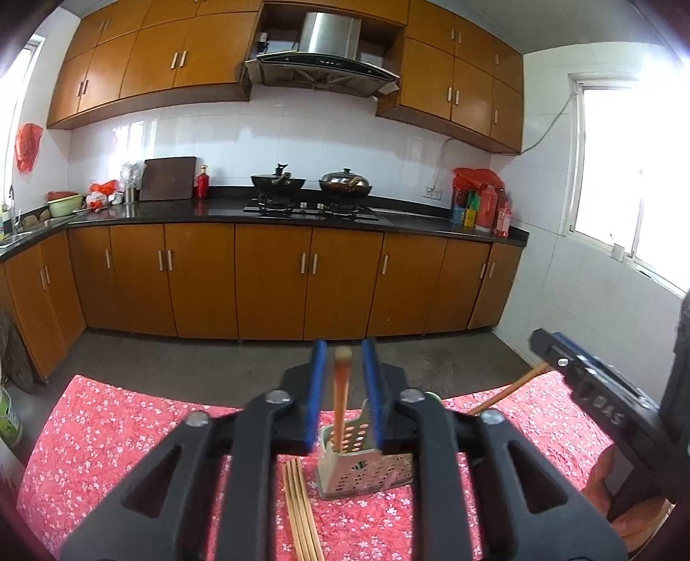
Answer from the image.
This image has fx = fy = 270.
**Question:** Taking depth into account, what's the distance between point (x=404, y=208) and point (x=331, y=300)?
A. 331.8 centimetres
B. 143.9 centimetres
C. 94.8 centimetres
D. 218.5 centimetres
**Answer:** C

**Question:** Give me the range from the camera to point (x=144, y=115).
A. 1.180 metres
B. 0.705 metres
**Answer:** A

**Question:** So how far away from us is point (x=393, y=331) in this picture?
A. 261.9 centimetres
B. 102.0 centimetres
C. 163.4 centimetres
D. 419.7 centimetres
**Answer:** C

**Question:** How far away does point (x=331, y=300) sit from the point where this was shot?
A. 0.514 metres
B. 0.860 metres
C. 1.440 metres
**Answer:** C

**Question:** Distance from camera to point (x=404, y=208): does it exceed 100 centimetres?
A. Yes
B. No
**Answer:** A

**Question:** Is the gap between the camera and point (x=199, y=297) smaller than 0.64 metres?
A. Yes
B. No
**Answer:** B

